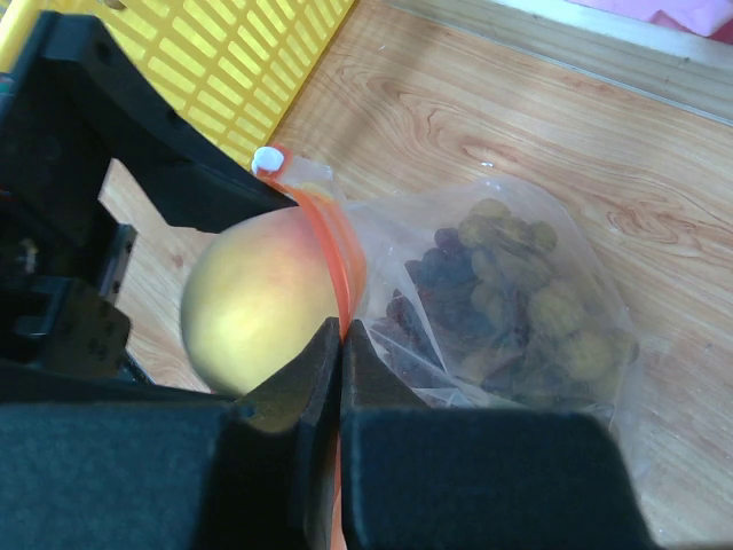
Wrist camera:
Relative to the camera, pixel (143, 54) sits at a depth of 0.301 m.
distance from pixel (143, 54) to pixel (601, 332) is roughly 0.366 m
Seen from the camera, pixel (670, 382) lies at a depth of 0.285 m.
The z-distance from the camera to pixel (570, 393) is 0.298 m.
